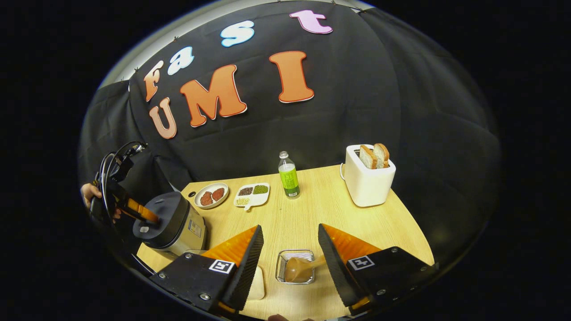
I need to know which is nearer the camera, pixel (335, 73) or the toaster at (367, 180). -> toaster at (367, 180)
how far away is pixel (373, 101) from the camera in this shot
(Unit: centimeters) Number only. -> 50.3
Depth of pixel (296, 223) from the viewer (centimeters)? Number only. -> 40.2
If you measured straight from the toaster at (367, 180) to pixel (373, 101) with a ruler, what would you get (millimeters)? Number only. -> 446
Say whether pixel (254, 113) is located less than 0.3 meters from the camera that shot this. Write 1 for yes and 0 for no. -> 0
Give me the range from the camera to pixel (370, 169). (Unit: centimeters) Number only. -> 32.6
